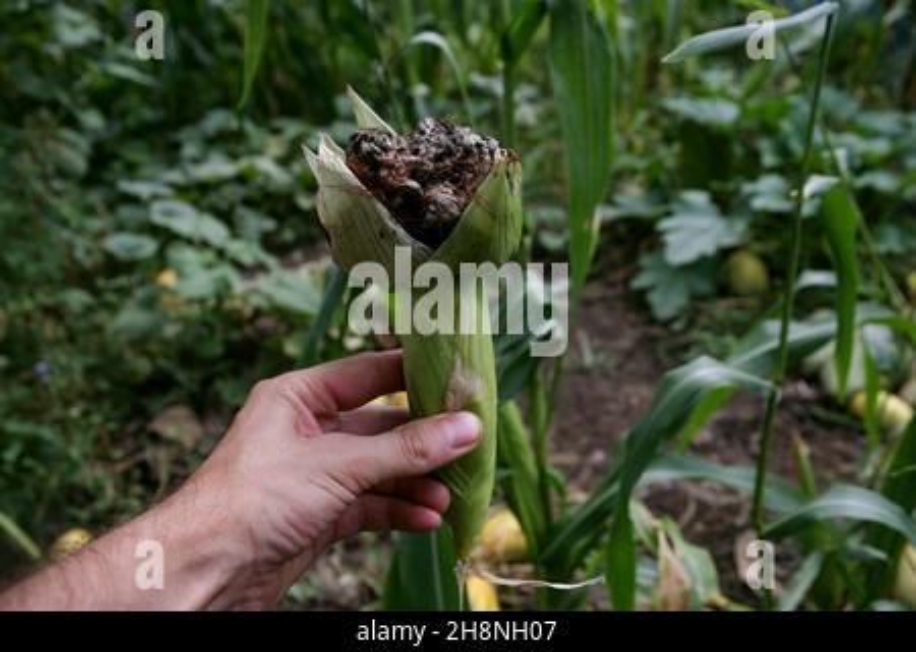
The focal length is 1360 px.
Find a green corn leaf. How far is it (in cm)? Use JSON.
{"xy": [741, 361], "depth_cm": 112.0}
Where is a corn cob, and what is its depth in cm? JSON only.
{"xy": [444, 229], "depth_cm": 77.2}
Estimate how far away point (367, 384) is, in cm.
95.8
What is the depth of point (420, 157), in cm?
77.8
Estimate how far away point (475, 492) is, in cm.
85.3
